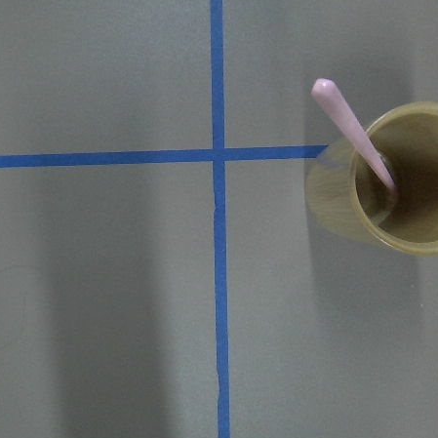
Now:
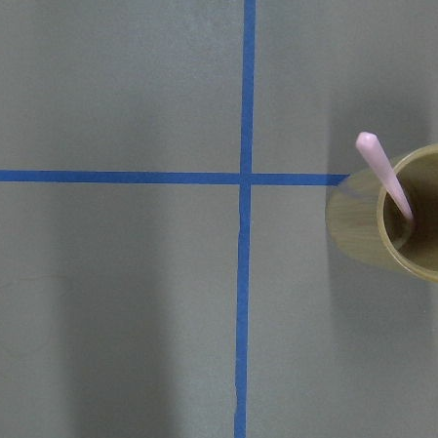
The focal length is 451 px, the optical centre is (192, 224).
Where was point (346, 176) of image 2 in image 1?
[325, 146]
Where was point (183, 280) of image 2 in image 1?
[158, 264]
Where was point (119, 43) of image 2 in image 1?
[78, 15]
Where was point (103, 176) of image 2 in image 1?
[69, 158]
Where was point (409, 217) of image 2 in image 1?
[390, 186]
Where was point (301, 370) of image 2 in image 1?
[285, 352]
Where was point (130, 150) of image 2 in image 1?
[95, 130]
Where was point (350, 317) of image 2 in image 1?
[334, 295]
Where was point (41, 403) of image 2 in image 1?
[17, 397]
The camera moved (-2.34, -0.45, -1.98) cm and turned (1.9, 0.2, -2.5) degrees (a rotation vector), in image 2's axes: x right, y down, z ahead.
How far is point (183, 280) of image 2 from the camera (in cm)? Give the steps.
In image 1: (158, 264)
Lens distortion: small
Corrected for the turn = (158, 264) rotated by (-1.9, -0.2, 2.5) degrees = (154, 278)
Disparity in x = 154 - 183 = -29 px
Pixels from centre = 154 - 192 = -38 px
Depth = (focal length * move right - pixels from centre * move ahead) / disparity = (451 * (-2.34) - (-38) * (-1.98)) / (-29) = (-1055.34 - 75.24) / (-29) = -1130.58 / (-29) = 39.0 cm
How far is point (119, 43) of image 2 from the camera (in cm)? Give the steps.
In image 1: (78, 15)
Lens distortion: small
Corrected for the turn = (78, 15) rotated by (-1.9, -0.2, 2.5) degrees = (87, 28)
Disparity in x = 87 - 119 = -32 px
Pixels from centre = 87 - 192 = -105 px
Depth = (focal length * move right - pixels from centre * move ahead) / disparity = (451 * (-2.34) - (-105) * (-1.98)) / (-32) = (-1055.34 - 207.9) / (-32) = -1263.24 / (-32) = 39.5 cm
